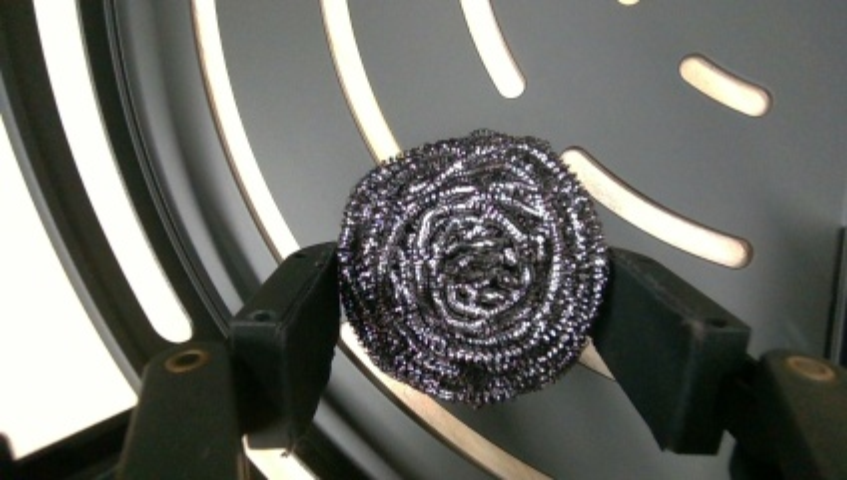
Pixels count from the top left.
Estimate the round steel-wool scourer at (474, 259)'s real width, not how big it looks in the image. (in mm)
That'd be about 46 millimetres.

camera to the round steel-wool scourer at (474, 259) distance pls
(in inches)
Its depth is about 2.8 inches.

